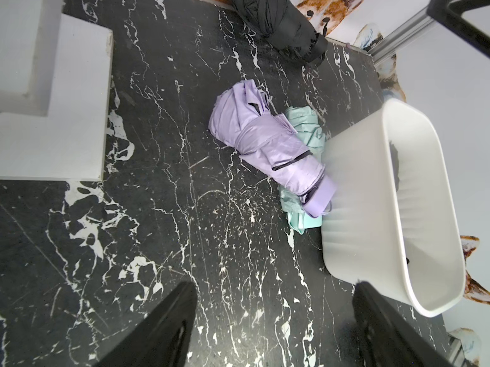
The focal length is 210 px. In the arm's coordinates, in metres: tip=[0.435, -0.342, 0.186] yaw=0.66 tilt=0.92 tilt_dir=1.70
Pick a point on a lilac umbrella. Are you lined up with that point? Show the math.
Lilac umbrella: at (243, 125)
Where the gripper would land if lowered straight down: (190, 261)
Offset right in the image: about 0.030 m
Offset up in the image: about 0.137 m
Image right, in the arm's axes = (cos(yaw), sin(yaw)) = (cos(0.66), sin(0.66)) = (0.790, 0.613)
Image up, in the arm's axes = (-sin(yaw), cos(yaw)) = (-0.613, 0.790)
Move = offset right * image right + offset up * image up = 0.030 * (0.790, 0.613) + 0.137 * (-0.613, 0.790) = (-0.060, 0.127) m
Goal = tip + move = (0.435, -0.342) + (-0.060, 0.127) = (0.375, -0.215) m
Length of the move = sqrt((-0.060)^2 + 0.127^2) = 0.140 m
Lined up (within 0.02 m)? 0.140 >= 0.02, so no
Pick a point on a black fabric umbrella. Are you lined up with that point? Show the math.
Black fabric umbrella: at (269, 14)
Where the gripper would land if lowered straight down: (190, 261)
Offset right in the image: about 0.058 m
Offset up in the image: about 0.305 m
Image right, in the arm's axes = (cos(yaw), sin(yaw)) = (cos(0.66), sin(0.66)) = (0.790, 0.613)
Image up, in the arm's axes = (-sin(yaw), cos(yaw)) = (-0.613, 0.790)
Move = offset right * image right + offset up * image up = 0.058 * (0.790, 0.613) + 0.305 * (-0.613, 0.790) = (-0.141, 0.277) m
Goal = tip + move = (0.435, -0.342) + (-0.141, 0.277) = (0.294, -0.065) m
Length of the move = sqrt((-0.141)^2 + 0.277^2) = 0.311 m
Lined up (within 0.02 m)? 0.311 >= 0.02, so no
